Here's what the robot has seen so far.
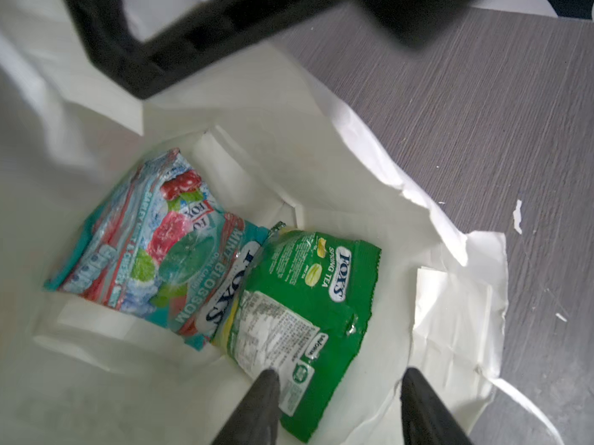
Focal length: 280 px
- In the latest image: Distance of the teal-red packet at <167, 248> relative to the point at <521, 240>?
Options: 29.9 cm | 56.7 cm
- 29.9 cm
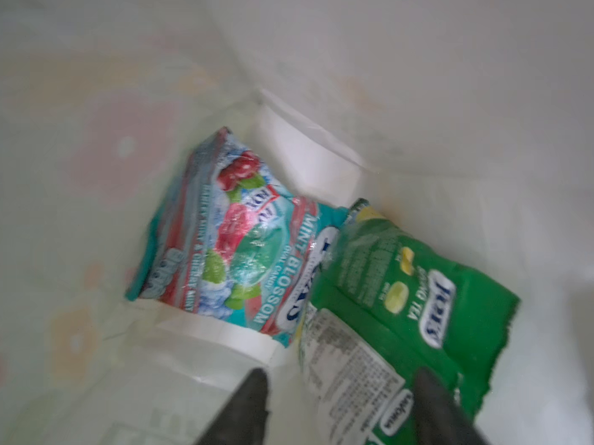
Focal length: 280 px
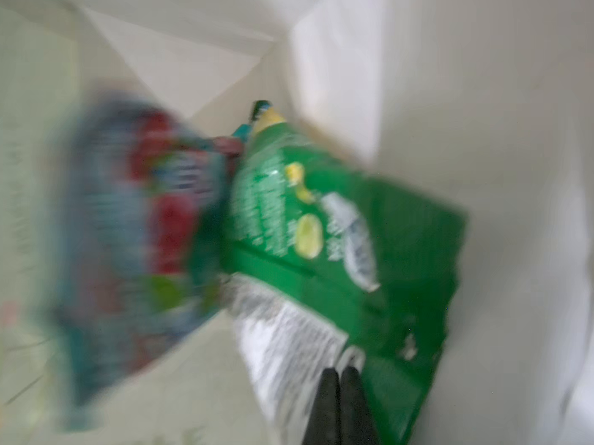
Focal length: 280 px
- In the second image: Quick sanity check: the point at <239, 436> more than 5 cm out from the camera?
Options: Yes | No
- Yes
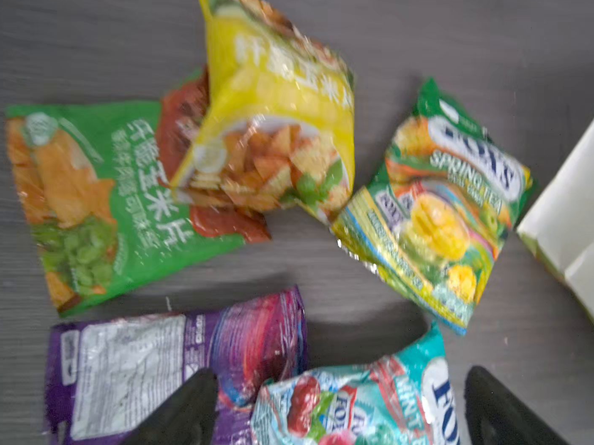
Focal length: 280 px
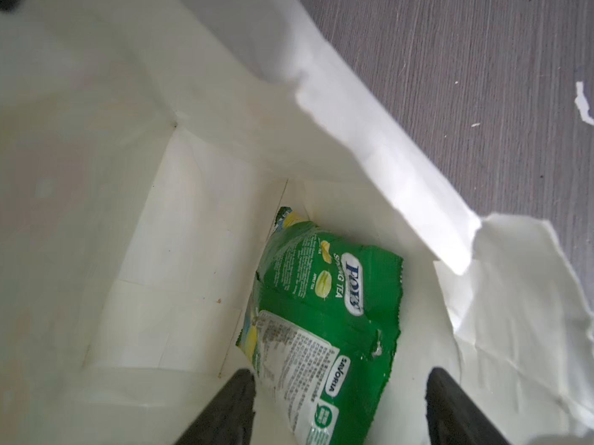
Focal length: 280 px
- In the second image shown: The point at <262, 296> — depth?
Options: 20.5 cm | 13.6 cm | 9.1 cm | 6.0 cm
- 20.5 cm
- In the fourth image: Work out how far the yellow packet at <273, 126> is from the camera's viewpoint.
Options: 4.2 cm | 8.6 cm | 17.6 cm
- 17.6 cm
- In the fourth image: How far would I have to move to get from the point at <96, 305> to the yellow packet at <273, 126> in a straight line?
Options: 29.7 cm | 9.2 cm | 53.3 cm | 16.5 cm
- 16.5 cm
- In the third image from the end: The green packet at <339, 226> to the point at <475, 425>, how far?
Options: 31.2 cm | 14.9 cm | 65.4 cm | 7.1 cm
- 7.1 cm
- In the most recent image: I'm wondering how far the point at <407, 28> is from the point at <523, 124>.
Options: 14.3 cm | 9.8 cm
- 14.3 cm
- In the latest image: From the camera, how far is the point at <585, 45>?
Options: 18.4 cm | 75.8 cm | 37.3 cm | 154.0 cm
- 18.4 cm
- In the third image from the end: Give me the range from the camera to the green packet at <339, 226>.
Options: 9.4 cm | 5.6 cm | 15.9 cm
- 9.4 cm
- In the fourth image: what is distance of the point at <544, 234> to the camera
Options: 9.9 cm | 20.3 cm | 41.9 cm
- 20.3 cm
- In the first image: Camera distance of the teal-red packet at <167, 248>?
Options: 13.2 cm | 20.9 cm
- 20.9 cm
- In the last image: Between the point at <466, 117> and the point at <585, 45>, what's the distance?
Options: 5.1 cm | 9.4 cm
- 9.4 cm
